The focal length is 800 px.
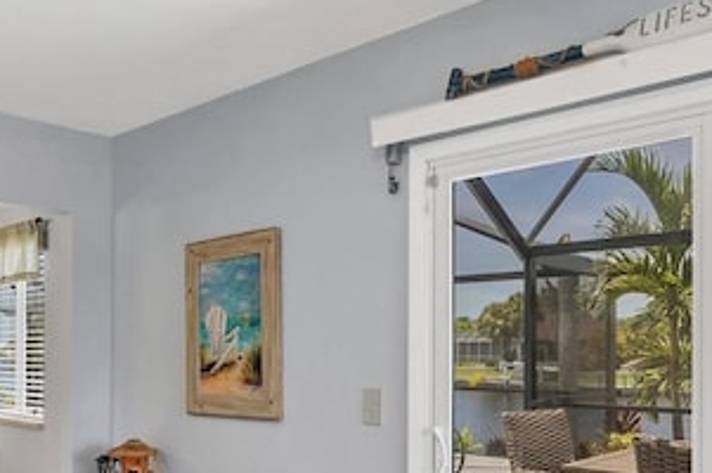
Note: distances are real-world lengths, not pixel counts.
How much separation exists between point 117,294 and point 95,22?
1.75 metres

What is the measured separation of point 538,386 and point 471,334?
315 mm

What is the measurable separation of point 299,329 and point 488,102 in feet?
4.09

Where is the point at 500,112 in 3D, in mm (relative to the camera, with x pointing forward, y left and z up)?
(2688, -466, 393)

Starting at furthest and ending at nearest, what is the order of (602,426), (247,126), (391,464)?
(247,126), (391,464), (602,426)

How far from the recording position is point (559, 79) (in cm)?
254

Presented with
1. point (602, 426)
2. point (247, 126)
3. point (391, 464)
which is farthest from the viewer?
point (247, 126)

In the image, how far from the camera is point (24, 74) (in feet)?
11.7

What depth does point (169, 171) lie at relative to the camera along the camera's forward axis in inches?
162

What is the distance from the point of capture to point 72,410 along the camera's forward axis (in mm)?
4117

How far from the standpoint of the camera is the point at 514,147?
109 inches

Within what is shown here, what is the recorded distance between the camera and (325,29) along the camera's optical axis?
3.13 metres

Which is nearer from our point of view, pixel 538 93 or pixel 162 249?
pixel 538 93

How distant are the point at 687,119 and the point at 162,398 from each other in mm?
2796

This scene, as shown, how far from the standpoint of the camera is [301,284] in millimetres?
3364

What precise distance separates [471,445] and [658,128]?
120cm

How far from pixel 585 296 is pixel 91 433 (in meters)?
2.82

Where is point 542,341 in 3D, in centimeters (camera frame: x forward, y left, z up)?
(266, -62, -36)

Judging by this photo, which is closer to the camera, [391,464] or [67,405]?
[391,464]

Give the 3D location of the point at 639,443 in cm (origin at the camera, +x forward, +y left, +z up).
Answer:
(239, -86, -63)

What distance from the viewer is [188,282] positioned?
153 inches

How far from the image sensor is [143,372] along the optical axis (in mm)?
4144
